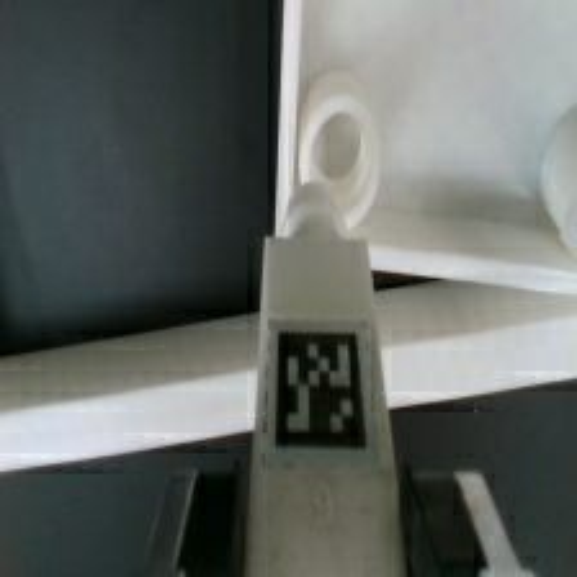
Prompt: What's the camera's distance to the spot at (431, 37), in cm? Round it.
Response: It's 18 centimetres away.

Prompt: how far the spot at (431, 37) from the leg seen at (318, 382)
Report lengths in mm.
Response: Close to 132 millimetres.

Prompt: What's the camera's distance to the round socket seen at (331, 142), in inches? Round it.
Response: Roughly 7 inches.

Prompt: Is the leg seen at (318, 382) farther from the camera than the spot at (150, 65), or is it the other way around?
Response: The spot at (150, 65) is deeper.

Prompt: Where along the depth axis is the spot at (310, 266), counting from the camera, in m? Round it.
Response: It's roughly 0.09 metres from the lens.

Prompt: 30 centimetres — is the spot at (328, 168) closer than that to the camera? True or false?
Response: true

